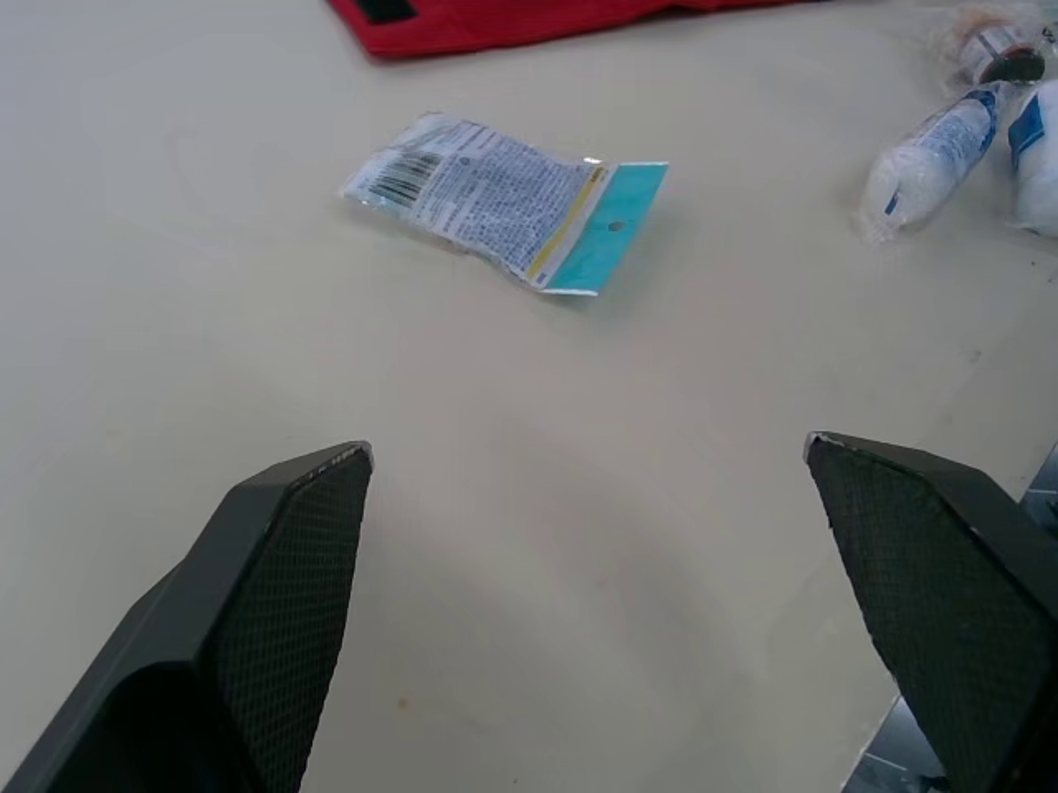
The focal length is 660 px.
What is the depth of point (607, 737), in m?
0.126
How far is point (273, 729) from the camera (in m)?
0.063
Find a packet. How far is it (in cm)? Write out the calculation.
Position in the image: (556, 222)
Edge pixels: (355, 172), (633, 234)
Apparent span = √((633 - 355)² + (234 - 172)²) = 285 px
Actual span ≈ 9.4 cm
Depth = focal length · actual span / apparent span = 660 · 9.4 / 285 = 21.8 cm
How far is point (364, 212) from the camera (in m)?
0.214
